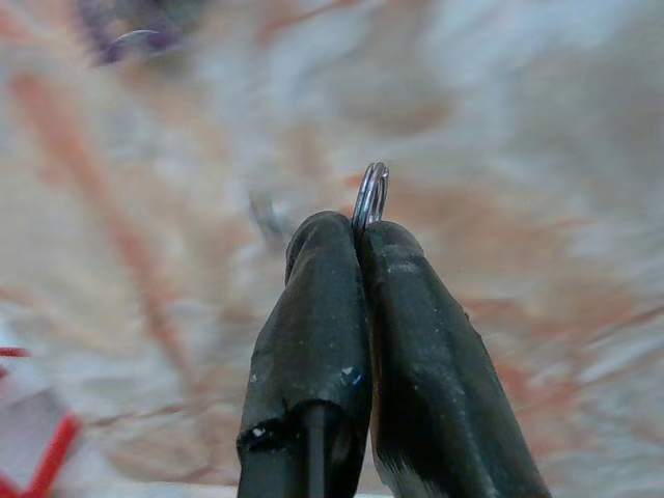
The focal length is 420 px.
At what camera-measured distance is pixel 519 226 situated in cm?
27.3

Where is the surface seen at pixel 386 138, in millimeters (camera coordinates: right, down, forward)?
(33, -60, 242)

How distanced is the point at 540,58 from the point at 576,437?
39.9cm

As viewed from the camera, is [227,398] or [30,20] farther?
[227,398]

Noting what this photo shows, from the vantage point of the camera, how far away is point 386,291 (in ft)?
0.216

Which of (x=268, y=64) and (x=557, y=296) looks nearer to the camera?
(x=268, y=64)

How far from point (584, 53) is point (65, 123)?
289 millimetres

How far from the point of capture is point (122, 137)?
9.90 inches

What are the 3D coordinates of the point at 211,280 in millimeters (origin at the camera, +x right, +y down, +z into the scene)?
(-91, 31, 321)

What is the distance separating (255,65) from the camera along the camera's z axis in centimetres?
22.1

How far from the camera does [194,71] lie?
0.224 meters

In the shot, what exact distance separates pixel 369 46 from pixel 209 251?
0.177 meters

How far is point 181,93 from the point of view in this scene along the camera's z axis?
232 millimetres

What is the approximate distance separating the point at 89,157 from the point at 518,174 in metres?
0.265

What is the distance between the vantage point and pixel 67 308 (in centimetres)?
35.2

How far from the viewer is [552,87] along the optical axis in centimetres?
21.9

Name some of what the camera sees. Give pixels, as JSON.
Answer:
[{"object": "thin metal ring", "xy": [370, 196]}]

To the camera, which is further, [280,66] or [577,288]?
[577,288]
